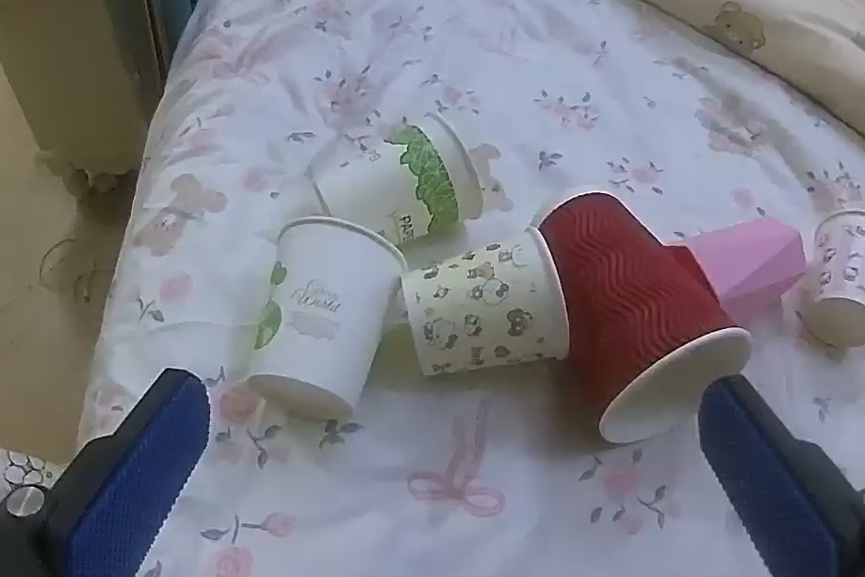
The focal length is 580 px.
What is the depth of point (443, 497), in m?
0.247
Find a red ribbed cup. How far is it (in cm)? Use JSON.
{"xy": [634, 302], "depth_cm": 25.6}
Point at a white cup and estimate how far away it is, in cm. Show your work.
Location: (335, 275)
Edge pixels: (286, 409), (352, 224)
Span in pixels = √((352 − 286)² + (409 − 224)²) = 196 px
Real span ≈ 9.3 cm
Depth = focal length × real span / span in pixels = 580 × 9.3 / 196 = 27.5 cm
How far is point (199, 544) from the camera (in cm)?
20.9
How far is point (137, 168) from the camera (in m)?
0.903
